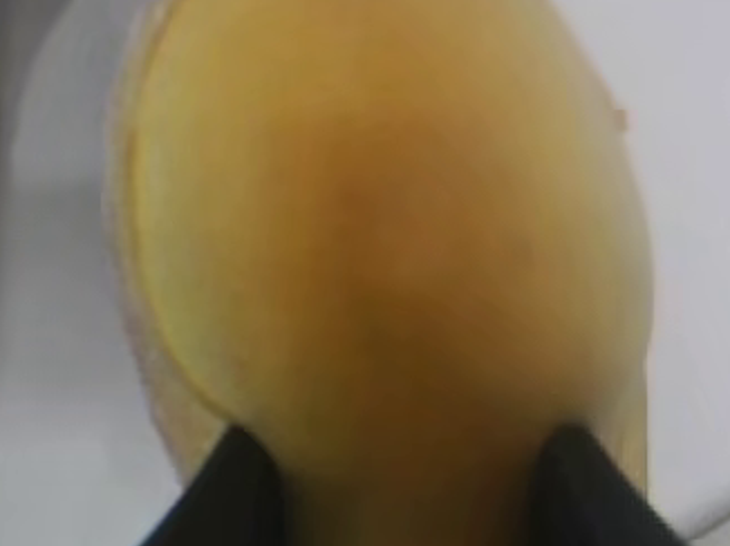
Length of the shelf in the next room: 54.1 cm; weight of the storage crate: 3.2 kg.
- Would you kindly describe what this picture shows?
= A blurry close-up shows a large, rounded yellow-brown object against a pale background, with two dark gripper tips at the bottom edge.
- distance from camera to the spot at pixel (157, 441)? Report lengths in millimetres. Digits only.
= 167
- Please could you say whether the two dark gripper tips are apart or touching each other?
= Apart
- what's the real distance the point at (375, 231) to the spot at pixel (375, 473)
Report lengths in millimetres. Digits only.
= 23
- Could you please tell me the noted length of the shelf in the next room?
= 54.1 cm
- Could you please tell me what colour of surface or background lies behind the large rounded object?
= A pale grey-white one
